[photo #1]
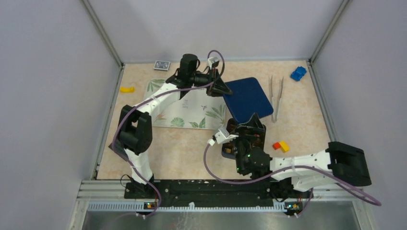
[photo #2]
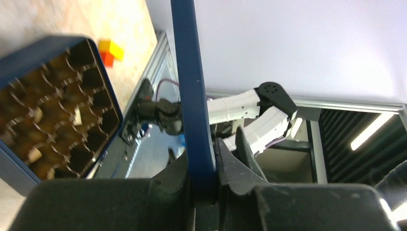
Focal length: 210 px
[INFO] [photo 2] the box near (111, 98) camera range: 38.3cm
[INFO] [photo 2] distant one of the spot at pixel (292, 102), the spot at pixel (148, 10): the spot at pixel (148, 10)
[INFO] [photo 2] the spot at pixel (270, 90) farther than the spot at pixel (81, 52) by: 21.9cm
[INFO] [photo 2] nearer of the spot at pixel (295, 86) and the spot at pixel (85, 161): the spot at pixel (85, 161)
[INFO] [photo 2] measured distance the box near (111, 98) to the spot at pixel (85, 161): 11.8cm
